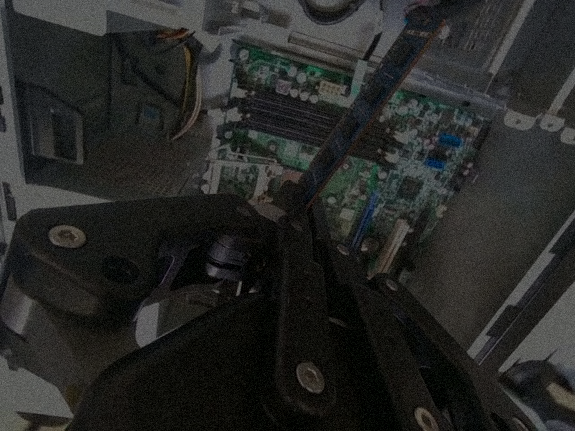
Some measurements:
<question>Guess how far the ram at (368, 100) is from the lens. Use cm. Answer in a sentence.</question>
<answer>It's 14.1 centimetres away.</answer>
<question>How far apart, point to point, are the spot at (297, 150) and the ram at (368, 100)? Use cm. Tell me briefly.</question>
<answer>Roughly 20.8 centimetres in a straight line.</answer>
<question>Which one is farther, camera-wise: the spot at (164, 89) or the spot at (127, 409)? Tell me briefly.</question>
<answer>The spot at (164, 89).</answer>
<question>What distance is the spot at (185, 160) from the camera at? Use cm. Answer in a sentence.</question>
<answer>I'd say 29.7 centimetres.</answer>
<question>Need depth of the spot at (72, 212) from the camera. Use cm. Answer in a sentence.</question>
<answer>It's about 7.4 centimetres away.</answer>
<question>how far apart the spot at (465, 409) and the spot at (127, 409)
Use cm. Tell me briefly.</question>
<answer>7.1 centimetres or so.</answer>
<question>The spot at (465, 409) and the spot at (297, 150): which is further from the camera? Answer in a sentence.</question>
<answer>I'd go with the spot at (297, 150).</answer>
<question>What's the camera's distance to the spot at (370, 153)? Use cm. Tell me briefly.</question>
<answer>Roughly 34.3 centimetres from the viewpoint.</answer>
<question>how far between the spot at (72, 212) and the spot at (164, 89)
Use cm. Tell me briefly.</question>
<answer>28.7 centimetres</answer>
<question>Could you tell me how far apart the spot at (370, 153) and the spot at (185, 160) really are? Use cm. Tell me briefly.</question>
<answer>About 17.1 centimetres, straight-line.</answer>
